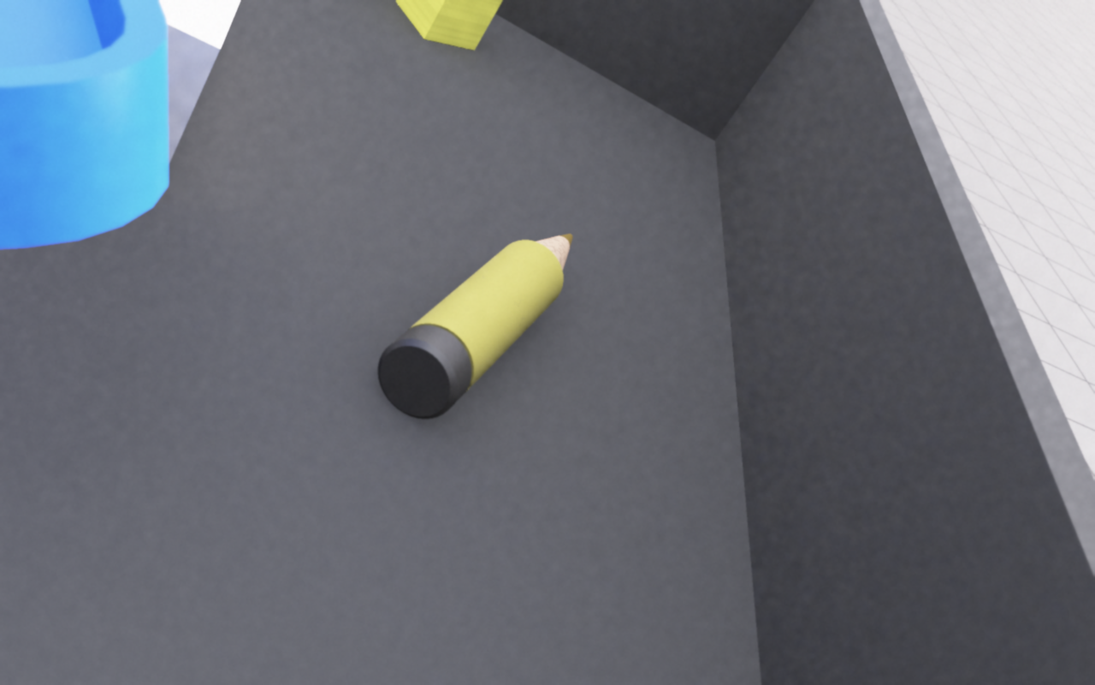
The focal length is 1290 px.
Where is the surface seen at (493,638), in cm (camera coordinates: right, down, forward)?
(-0.9, 4.8, 21.0)

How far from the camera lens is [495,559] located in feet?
0.735

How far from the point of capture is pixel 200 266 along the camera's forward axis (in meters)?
0.242

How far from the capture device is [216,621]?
0.184 m

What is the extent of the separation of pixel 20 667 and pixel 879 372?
16.3 cm

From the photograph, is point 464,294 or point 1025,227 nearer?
point 464,294

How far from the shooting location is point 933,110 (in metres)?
0.653

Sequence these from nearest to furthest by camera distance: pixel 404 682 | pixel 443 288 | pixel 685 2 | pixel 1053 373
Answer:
pixel 404 682 → pixel 443 288 → pixel 685 2 → pixel 1053 373

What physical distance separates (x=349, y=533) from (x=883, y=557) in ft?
0.295

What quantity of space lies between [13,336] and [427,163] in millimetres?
135

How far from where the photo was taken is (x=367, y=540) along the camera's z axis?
21.1cm

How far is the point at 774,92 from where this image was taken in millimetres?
404

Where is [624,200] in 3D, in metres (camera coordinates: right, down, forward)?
(0.022, -0.040, 0.365)

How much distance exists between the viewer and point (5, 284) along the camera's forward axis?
0.696ft

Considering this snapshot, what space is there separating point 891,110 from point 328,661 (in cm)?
19.6

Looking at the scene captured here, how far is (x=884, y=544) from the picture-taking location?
22.1 cm

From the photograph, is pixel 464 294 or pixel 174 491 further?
pixel 464 294
